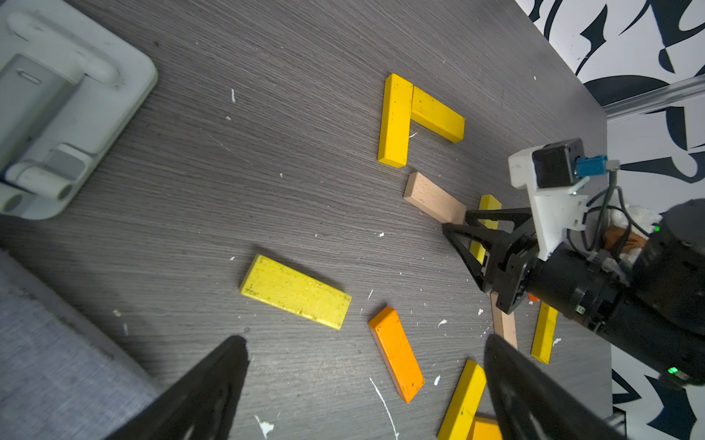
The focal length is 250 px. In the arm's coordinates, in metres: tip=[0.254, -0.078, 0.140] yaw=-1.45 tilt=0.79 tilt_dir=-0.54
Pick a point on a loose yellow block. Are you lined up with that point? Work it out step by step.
Loose yellow block: at (296, 292)
Going straight down, the gripper lands at: (283, 299)
Offset right in the picture ≈ 0.010 m
Offset up in the picture ≈ 0.004 m
Picture right, in the arm's axes = (cos(yaw), sin(yaw)) = (cos(-1.45), sin(-1.45)) = (0.121, -0.993)
Picture up, in the arm's axes = (-sin(yaw), cos(yaw)) = (0.993, 0.121)
Move = offset right * picture right + offset up * picture up = 0.010 * (0.121, -0.993) + 0.004 * (0.993, 0.121) = (0.005, -0.009) m
Goal = tip + move = (0.254, -0.078) + (0.005, -0.009) = (0.259, -0.087) m
Distance to move = sqrt(0.005^2 + (-0.009)^2) = 0.010 m
Lined up (within 0.02 m)? 0.010 < 0.02, so yes
